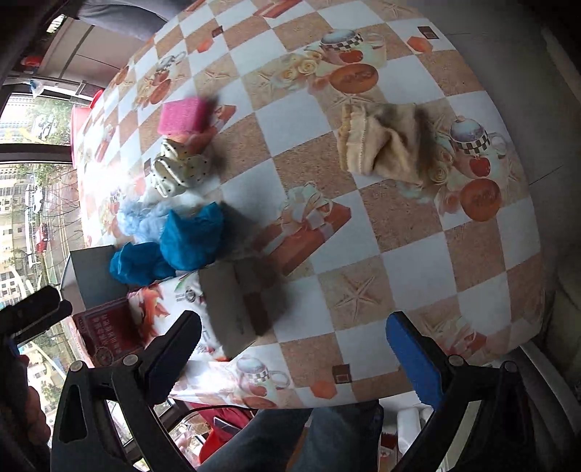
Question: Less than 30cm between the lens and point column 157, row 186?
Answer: yep

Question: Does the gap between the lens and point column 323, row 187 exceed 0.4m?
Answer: nope

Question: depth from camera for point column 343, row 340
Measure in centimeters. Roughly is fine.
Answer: ~21cm

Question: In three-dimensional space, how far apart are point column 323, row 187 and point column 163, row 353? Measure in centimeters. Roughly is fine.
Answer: ~18cm

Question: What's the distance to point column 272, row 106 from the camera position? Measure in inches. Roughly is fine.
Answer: ~8in

